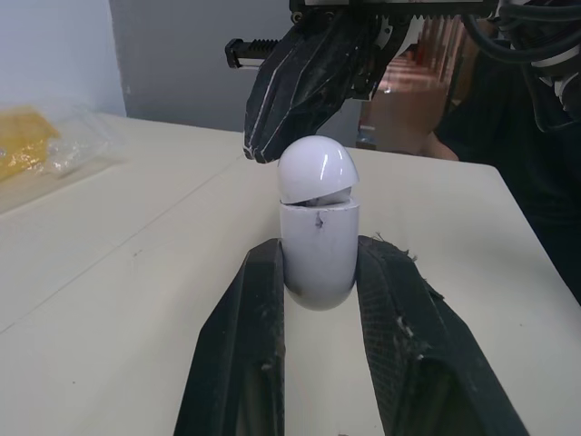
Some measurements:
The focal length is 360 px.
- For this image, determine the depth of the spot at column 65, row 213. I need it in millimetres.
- ~382 millimetres
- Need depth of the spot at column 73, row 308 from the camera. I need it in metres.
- ~0.257 metres
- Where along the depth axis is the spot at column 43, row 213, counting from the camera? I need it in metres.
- ~0.379 metres
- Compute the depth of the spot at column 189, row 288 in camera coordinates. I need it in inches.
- ~11.0 inches
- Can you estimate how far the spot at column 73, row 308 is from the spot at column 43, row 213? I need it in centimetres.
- ~17.7 centimetres
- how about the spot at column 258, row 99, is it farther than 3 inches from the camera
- Yes
